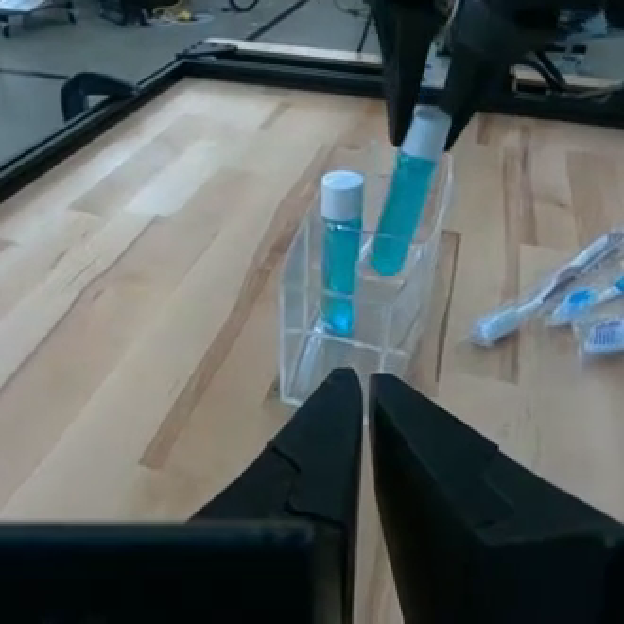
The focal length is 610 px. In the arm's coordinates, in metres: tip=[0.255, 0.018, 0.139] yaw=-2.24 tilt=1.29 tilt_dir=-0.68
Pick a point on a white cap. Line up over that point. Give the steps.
White cap: pixel (343, 195)
Going straight down, the gripper lands: below the picture
Offset right in the picture ≈ 0.008 m
Offset up in the picture ≈ 0.193 m
Picture right, in the arm's axes = (cos(yaw), sin(yaw)) = (cos(-2.24), sin(-2.24)) = (-0.620, -0.784)
Picture up, in the arm's axes = (-sin(yaw), cos(yaw)) = (0.784, -0.620)
Move = offset right × picture right + offset up × picture up = 0.008 × (-0.620, -0.784) + 0.193 × (0.784, -0.620) = (0.146, -0.126) m
Target = tip + move = (0.255, 0.018) + (0.146, -0.126) = (0.401, -0.108) m
Length of the move = √(0.146² + (-0.126)²) = 0.193 m
Already lined up (within 0.02 m)? 0.193 ≥ 0.02, so no
